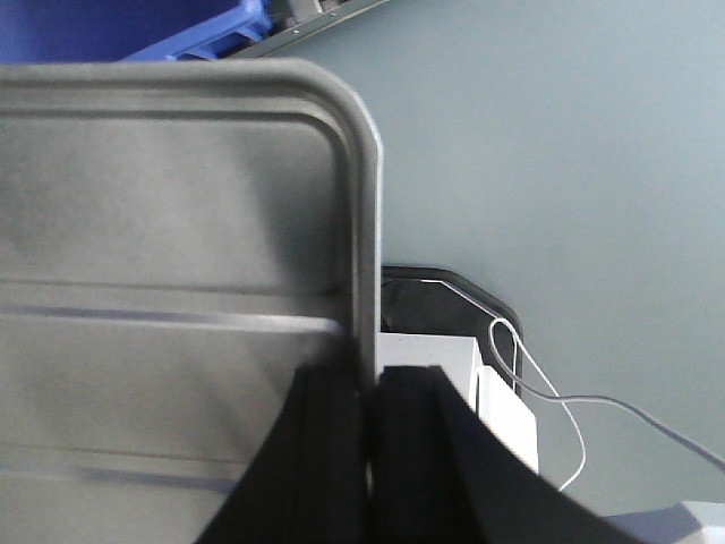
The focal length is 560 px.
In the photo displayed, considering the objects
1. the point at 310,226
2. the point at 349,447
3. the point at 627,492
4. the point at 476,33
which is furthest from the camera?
the point at 627,492

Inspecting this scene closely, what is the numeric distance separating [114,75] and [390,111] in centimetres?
94.4

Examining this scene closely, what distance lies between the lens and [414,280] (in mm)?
1071

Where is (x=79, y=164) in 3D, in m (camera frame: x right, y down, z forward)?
(-0.062, -0.020, 0.124)

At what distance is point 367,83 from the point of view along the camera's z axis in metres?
1.02

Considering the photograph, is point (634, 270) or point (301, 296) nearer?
point (301, 296)

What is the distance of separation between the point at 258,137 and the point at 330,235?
2.5 cm

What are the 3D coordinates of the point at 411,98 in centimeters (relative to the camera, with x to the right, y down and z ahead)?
(8.5, -26.6, 95.1)

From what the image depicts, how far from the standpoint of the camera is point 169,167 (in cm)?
12.1

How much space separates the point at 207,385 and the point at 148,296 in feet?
0.09

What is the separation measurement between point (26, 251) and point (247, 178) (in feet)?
0.20

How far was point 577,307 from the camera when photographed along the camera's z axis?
101.5 cm

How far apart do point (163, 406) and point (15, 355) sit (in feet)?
0.15

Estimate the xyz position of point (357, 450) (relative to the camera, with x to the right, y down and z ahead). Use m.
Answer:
(-0.001, 0.031, 0.089)

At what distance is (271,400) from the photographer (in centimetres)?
13.7

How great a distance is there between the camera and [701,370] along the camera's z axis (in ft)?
3.38

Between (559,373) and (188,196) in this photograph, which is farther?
(559,373)

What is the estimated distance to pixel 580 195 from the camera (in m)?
0.94

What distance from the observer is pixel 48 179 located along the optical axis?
0.13m

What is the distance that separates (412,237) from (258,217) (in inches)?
37.91

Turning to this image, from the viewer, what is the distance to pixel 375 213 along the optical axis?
0.12 m

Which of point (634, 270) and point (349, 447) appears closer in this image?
point (349, 447)

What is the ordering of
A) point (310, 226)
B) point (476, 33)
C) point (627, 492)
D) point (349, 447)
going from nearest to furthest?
point (349, 447) → point (310, 226) → point (476, 33) → point (627, 492)
